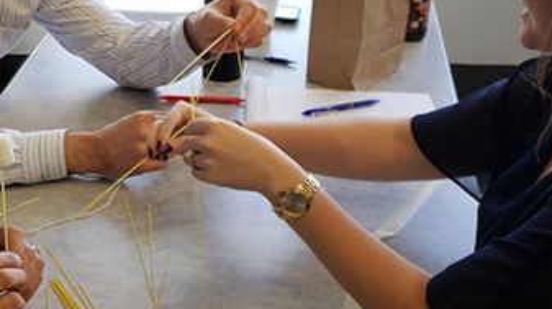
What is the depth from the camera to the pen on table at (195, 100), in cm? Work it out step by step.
Edges: (158, 98), (245, 100)
True size across the view ≈ 18.5 cm
Size in pixels = √((245 - 158)² + (100 - 98)²) = 87 px
Focal length ≈ 900 px
Depth = focal length × true size / size in pixels = 900 × 18.5 / 87 = 191.4 cm
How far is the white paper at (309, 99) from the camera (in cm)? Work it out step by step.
Edges: (246, 98), (431, 98)
True size across the view ≈ 38.6 cm
Size in pixels = 431 - 246 = 185 px
Depth = focal length × true size / size in pixels = 900 × 38.6 / 185 = 187.8 cm
